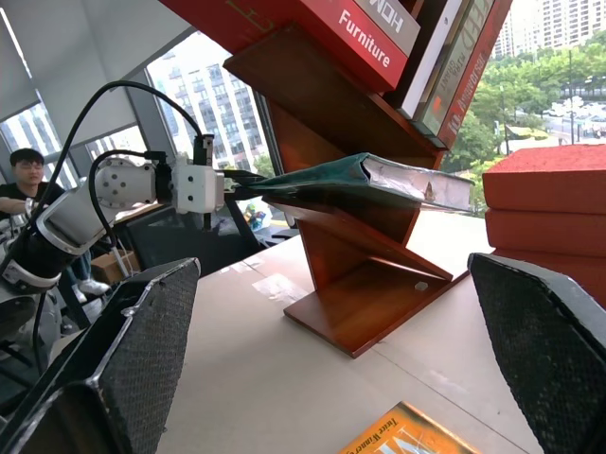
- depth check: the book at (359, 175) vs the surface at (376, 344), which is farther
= surface at (376, 344)
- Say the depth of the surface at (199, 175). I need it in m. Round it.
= 0.39
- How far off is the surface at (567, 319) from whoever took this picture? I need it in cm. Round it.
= 6
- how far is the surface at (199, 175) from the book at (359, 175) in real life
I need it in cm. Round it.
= 18
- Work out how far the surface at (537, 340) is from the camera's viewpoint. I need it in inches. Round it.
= 3
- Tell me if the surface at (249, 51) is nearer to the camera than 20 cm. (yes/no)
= No
